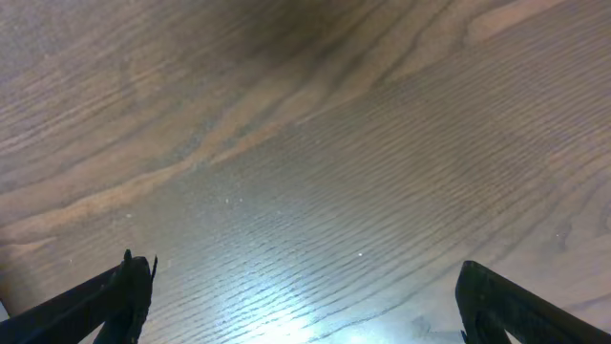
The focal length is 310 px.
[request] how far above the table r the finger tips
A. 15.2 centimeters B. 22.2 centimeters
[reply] A. 15.2 centimeters
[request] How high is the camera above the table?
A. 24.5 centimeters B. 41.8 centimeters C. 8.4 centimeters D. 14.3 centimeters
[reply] A. 24.5 centimeters
